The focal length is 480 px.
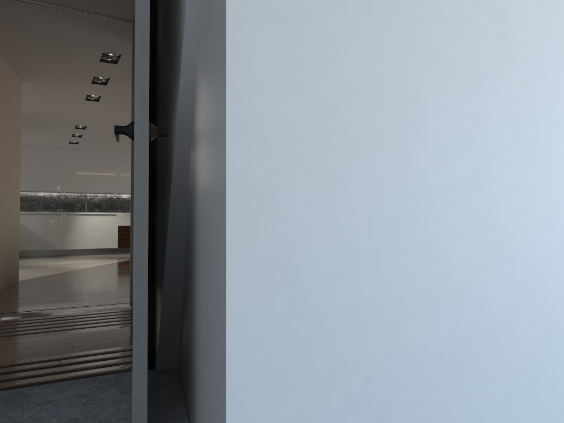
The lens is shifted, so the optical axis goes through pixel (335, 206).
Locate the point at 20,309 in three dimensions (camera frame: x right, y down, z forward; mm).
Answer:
(-2576, 838, 3959)

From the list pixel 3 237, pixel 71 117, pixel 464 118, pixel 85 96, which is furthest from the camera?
pixel 71 117

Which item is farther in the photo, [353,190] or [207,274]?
[207,274]

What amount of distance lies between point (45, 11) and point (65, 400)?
3587 mm

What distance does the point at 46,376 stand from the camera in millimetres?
2175

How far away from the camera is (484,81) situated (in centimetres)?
117

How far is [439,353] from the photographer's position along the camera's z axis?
109 centimetres

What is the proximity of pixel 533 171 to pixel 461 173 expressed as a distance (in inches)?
8.7

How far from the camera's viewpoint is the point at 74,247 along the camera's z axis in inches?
439

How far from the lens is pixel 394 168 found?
1.06m

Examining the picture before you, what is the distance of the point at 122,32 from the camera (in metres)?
4.58

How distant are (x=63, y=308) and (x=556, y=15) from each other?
415cm

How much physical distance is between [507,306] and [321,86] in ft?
2.23

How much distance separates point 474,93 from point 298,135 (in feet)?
1.50

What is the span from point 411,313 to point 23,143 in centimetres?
1195

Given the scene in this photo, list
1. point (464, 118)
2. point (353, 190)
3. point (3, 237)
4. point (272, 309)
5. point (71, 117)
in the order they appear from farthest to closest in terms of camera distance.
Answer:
point (71, 117)
point (3, 237)
point (464, 118)
point (353, 190)
point (272, 309)

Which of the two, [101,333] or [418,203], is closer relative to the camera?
[418,203]

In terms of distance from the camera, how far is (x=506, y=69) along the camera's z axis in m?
1.19

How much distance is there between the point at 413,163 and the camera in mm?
1083

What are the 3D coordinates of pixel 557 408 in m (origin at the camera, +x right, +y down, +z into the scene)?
(0.56, 0.51, 1.22)

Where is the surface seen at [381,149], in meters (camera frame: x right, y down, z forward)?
(0.10, -0.12, 1.05)

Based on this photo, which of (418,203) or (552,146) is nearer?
(418,203)

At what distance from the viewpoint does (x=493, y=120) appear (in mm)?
1173
